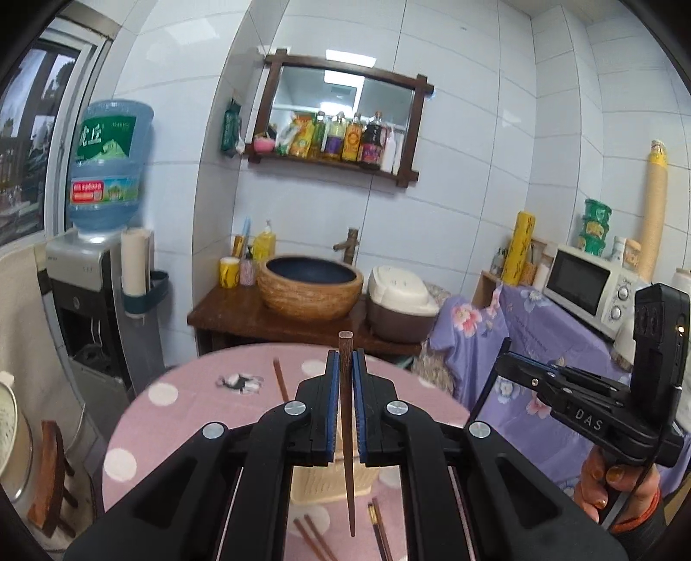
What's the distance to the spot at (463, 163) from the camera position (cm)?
108.9 cm
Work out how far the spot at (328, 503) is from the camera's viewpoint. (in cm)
31.0 cm
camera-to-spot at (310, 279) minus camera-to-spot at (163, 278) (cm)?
36.4 cm
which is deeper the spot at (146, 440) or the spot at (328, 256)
The spot at (328, 256)
